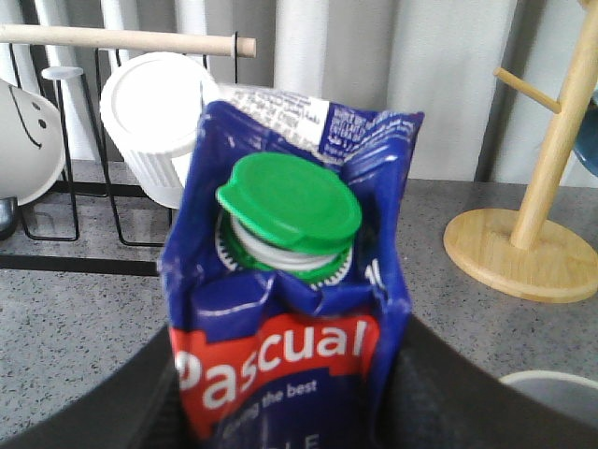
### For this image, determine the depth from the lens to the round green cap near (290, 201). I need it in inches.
Roughly 3.3 inches.

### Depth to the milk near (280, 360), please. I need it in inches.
About 3.3 inches from the camera.

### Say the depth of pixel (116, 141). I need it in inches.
That's 11.4 inches.

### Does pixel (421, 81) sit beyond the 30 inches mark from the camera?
nope

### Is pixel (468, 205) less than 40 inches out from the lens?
yep

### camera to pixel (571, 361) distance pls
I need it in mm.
The camera is 321 millimetres from pixel (571, 361).

